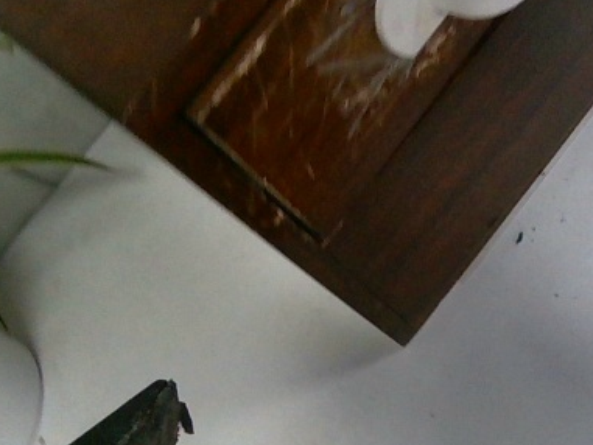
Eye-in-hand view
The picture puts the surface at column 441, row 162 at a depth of 26.4 cm.
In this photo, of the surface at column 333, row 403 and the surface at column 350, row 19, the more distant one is the surface at column 333, row 403.
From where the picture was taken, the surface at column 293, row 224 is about 22.9 cm away.
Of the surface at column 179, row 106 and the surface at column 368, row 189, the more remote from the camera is the surface at column 368, row 189.
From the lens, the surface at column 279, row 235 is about 22.8 cm away.
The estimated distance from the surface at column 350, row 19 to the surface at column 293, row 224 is 7.2 cm.
